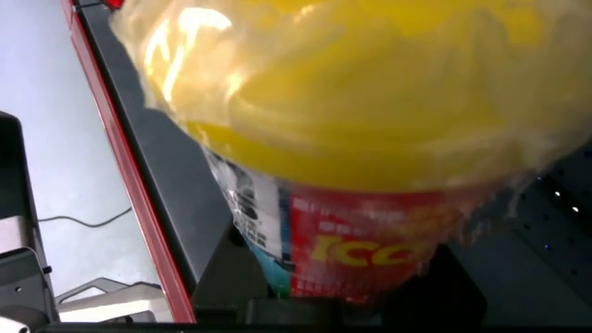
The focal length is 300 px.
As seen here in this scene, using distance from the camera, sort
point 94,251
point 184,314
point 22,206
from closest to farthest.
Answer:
1. point 184,314
2. point 22,206
3. point 94,251

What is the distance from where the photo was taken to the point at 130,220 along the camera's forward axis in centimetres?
114.6

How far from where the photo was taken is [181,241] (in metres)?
0.256

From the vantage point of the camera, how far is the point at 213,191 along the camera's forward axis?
287 millimetres

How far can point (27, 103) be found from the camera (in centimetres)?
130.2

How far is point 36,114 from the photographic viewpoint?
1.284 metres

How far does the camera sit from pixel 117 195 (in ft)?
3.852

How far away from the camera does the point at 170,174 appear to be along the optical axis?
0.292 metres

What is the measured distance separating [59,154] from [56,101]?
0.276 metres

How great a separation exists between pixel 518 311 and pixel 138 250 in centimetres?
113.7

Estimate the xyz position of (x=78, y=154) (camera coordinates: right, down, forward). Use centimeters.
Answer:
(-87.6, -4.1, 123.0)

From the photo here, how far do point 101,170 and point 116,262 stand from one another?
38.1cm

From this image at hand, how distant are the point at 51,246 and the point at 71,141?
43.4 centimetres

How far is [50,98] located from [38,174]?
374 mm

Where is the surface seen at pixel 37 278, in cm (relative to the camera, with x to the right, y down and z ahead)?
(-37.3, 16.7, 44.0)

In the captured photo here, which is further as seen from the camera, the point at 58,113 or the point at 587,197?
the point at 58,113

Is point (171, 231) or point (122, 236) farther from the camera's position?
point (122, 236)

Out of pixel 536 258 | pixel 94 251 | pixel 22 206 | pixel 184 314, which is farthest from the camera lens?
pixel 94 251

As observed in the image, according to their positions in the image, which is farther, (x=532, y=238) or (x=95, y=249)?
(x=95, y=249)

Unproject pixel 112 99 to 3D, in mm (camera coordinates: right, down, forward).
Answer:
(-201, -73, 337)

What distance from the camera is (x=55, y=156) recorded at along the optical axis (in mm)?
1212

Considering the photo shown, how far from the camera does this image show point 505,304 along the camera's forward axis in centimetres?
26.8

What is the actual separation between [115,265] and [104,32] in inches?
36.57
